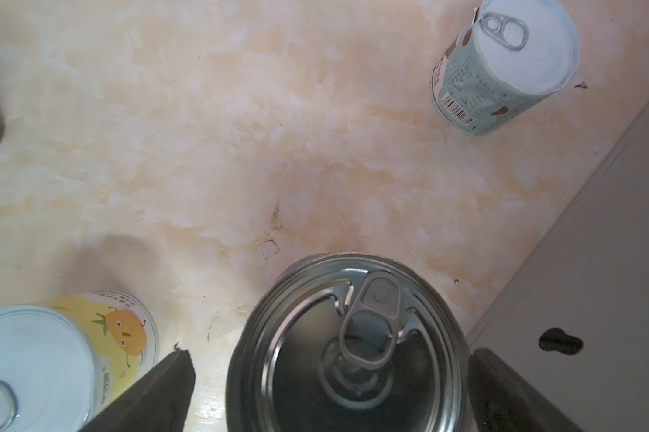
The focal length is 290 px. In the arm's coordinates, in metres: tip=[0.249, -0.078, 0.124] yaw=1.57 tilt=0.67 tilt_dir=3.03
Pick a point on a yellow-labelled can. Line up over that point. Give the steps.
Yellow-labelled can: pixel (18, 383)
Going straight down, the gripper lands at: (322, 363)
Offset right in the image ~ -0.135 m
Offset up in the image ~ -0.017 m
Image right, in the arm's axes = (cos(yaw), sin(yaw)) = (cos(1.57), sin(1.57)) = (0.001, 1.000)
Image up, in the arm's axes = (-sin(yaw), cos(yaw)) = (-1.000, 0.001)
Move = offset right * image right + offset up * image up = -0.135 * (0.001, 1.000) + (-0.017) * (-1.000, 0.001) = (0.017, -0.135) m
New position = tip + move = (0.249, -0.078) + (0.017, -0.135) = (0.266, -0.213) m
Length of the move = sqrt(0.017**2 + (-0.135)**2) = 0.136 m
Lined up to begin with (within 0.02 m)? 0.136 >= 0.02, so no
